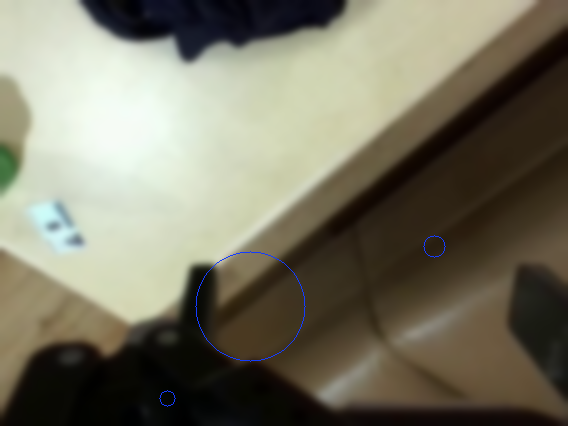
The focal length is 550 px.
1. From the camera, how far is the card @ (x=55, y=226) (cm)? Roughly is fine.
~77 centimetres.
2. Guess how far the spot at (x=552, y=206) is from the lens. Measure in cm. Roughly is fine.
~81 centimetres.
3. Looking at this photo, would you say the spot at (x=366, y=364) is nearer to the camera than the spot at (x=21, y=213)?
Nope.
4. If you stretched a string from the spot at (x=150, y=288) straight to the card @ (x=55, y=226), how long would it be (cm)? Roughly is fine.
~17 centimetres.
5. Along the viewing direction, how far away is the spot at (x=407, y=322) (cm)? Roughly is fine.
~92 centimetres.
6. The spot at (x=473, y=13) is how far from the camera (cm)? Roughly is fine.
~61 centimetres.
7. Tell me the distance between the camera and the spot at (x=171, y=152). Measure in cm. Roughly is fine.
~70 centimetres.
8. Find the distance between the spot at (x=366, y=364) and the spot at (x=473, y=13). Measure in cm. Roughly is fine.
~60 centimetres.
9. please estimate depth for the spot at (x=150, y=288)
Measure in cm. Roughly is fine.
~84 centimetres.
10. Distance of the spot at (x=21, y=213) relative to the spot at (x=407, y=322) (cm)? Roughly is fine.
~63 centimetres.
